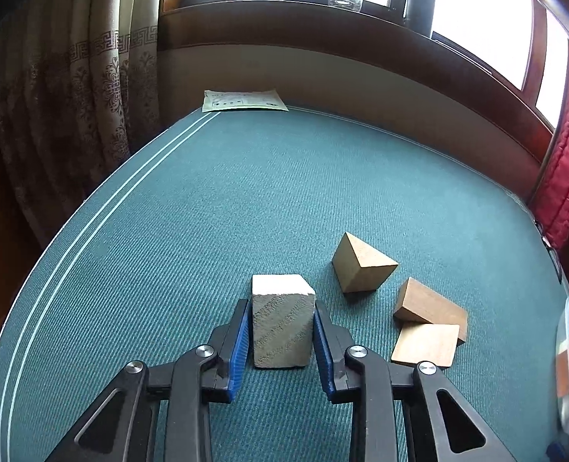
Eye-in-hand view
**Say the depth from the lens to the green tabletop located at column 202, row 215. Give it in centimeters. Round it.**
In camera coordinates, the green tabletop located at column 202, row 215 has a depth of 18 cm.

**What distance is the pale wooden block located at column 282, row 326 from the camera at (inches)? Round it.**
The distance from the camera to the pale wooden block located at column 282, row 326 is 4 in.

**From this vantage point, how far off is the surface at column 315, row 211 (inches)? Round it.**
The distance between the lens and the surface at column 315, row 211 is 8 in.

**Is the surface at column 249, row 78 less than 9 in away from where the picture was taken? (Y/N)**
N

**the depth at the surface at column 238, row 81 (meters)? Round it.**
The distance from the camera to the surface at column 238, row 81 is 0.45 m.

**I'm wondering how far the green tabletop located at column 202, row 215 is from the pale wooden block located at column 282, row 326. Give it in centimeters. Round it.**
The vector from the pale wooden block located at column 282, row 326 to the green tabletop located at column 202, row 215 has a length of 11 cm.

